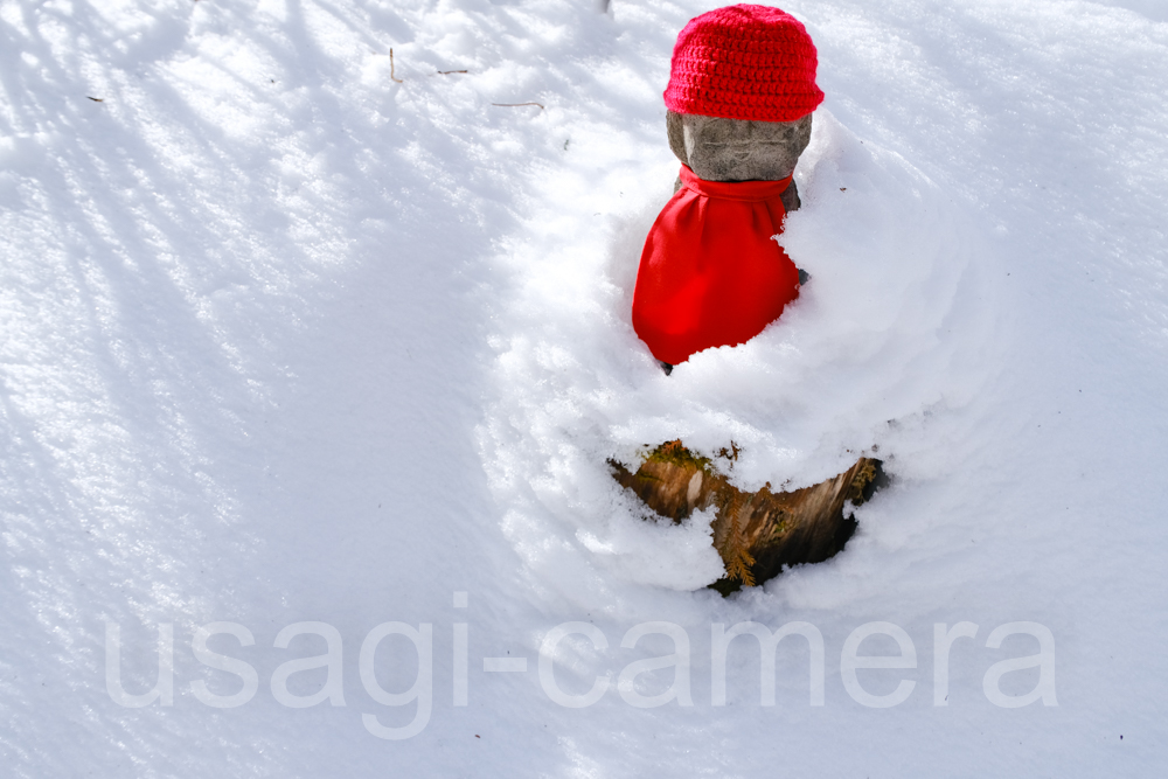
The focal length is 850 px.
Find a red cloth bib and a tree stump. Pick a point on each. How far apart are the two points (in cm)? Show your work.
Red cloth bib: at (713, 269), depth ≈ 87.0 cm
Tree stump: at (756, 513), depth ≈ 94.9 cm
Gap across the image ≈ 26.9 cm
Depth gap = 94.9 - 87.0 = 7.9 cm
Distance = √(gap across the image² + depth gap²) = √(26.9² + 7.9²) = 28.0 cm
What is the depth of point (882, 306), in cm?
85.6
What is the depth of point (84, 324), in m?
1.041
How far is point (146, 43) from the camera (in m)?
1.352
